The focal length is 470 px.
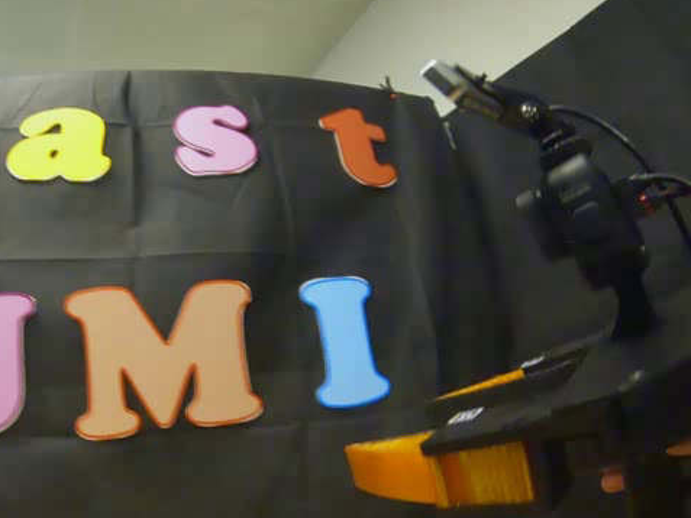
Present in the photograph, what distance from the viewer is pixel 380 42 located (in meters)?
2.121

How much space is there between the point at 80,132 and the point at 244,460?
0.827 m

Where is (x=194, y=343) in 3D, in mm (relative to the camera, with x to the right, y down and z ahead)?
(-250, 162, 725)

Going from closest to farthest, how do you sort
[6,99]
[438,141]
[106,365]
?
[106,365] < [6,99] < [438,141]

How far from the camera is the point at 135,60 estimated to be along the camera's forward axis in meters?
2.117

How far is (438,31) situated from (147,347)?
1875mm

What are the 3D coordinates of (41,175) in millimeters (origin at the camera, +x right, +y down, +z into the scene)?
(-576, -213, 750)

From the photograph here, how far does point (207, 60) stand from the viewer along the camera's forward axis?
2.309 meters

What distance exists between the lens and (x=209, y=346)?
2.409 ft

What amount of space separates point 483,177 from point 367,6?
1.667 meters

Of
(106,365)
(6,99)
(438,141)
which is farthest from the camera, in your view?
(438,141)

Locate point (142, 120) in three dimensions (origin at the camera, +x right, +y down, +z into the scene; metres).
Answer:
(-0.417, -0.366, 0.912)

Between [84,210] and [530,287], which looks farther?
[530,287]

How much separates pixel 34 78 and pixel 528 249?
126.5 cm

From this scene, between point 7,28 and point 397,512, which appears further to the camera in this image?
point 7,28

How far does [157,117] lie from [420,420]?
913 millimetres

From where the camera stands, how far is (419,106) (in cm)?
131.9

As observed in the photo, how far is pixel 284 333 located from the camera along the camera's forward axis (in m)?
0.816

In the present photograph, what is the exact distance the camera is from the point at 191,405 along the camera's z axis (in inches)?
26.77

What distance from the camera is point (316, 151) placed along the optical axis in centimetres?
105.2

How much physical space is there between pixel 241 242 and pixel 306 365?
0.938 ft

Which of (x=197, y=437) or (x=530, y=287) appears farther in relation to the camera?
(x=530, y=287)

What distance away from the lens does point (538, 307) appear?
1.003m
